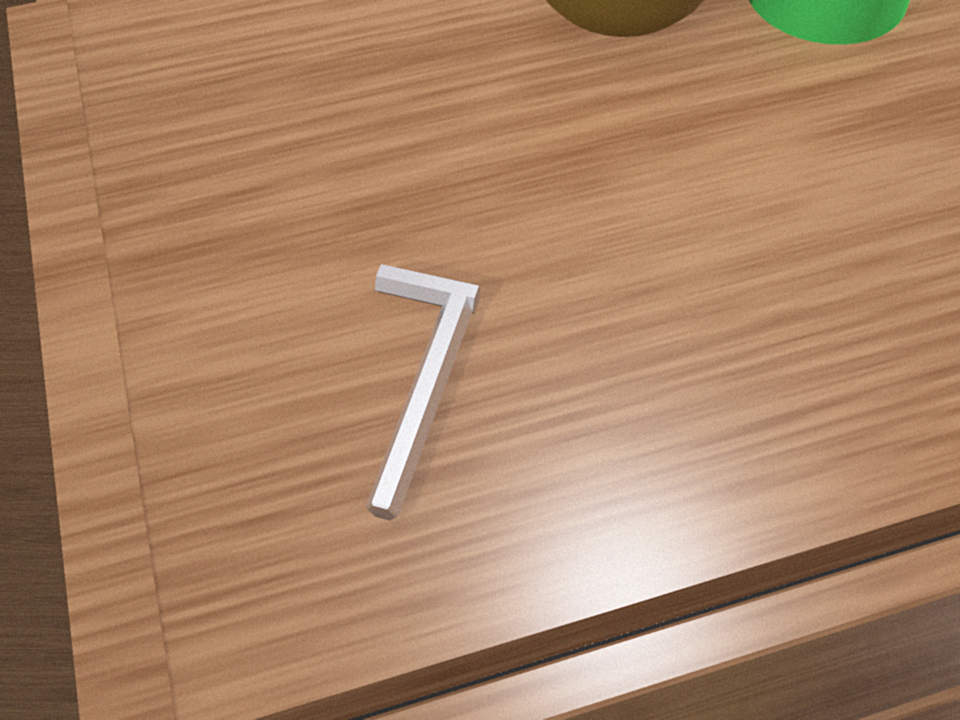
please estimate depth for the hex key @ column 425, row 379
I need it in cm. Format: JSON

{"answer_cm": 23.5}

Straight-line distance, the spot at column 802, row 177 to the hex key @ column 425, row 379 (cm)? Format: JSON

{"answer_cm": 11.2}

Let me know the depth of the spot at column 950, row 104. I need it in cm. Format: JSON

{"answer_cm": 28.9}

What distance separates the spot at column 254, row 190 from the camera (cm)? Format: JSON

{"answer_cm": 27.4}

Which is the more distant of the spot at column 802, row 177 and the spot at column 688, row 533? Format: JSON

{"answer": "spot at column 802, row 177"}

What's the depth of the spot at column 821, row 594 in this frame (cm)? Format: JSON

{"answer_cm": 23.3}

How far do you reckon the spot at column 254, row 190 is from the spot at column 821, row 594 (cm)? Format: JSON

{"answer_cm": 16.4}

